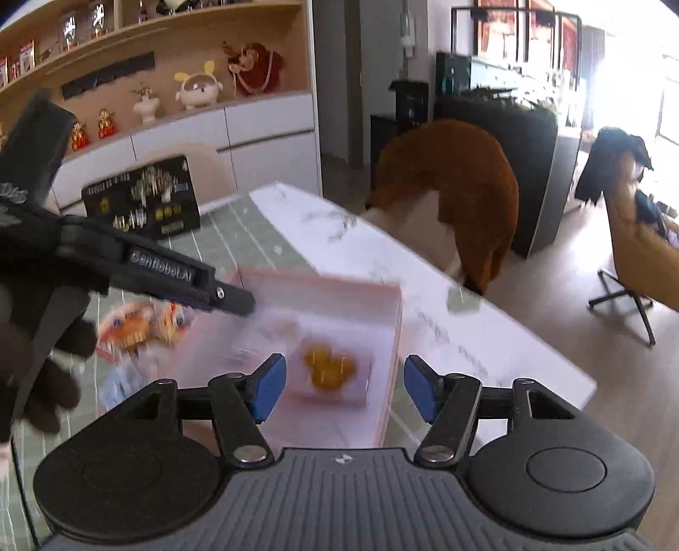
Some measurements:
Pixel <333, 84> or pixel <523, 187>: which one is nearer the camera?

Pixel <523, 187>.

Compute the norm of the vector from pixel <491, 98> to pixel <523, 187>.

About 2.1 ft.

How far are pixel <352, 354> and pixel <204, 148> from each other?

About 2.8 ft.

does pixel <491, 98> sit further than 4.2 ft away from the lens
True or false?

True.

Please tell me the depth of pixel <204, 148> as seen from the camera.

About 2.8 ft.

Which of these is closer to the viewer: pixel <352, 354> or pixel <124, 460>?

Pixel <124, 460>.

